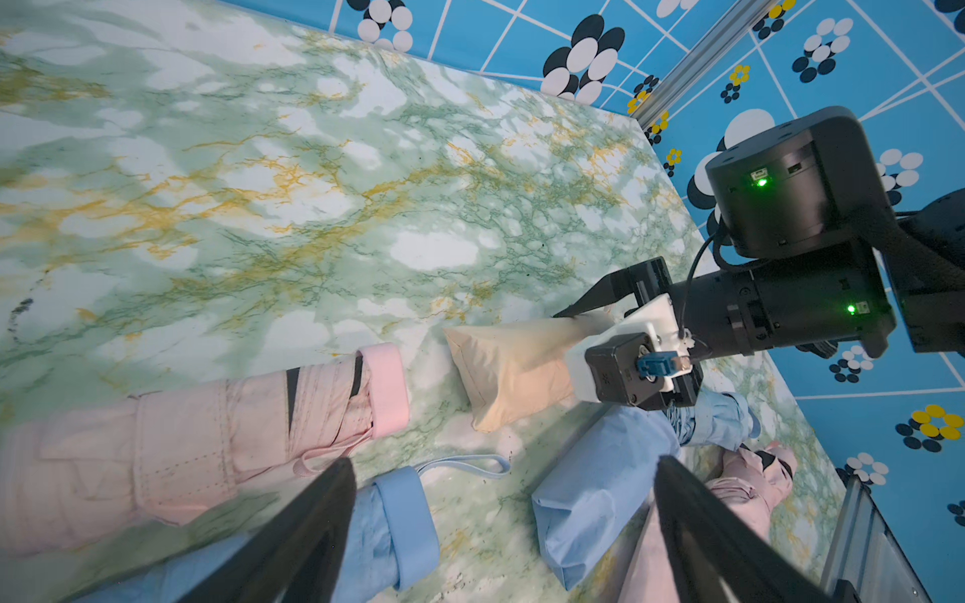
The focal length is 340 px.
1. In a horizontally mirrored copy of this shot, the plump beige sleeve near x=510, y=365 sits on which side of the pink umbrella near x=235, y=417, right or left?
left
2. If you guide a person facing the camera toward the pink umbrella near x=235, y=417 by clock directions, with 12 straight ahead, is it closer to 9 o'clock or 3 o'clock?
3 o'clock
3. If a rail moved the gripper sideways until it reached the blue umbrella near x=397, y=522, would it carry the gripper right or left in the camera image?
left
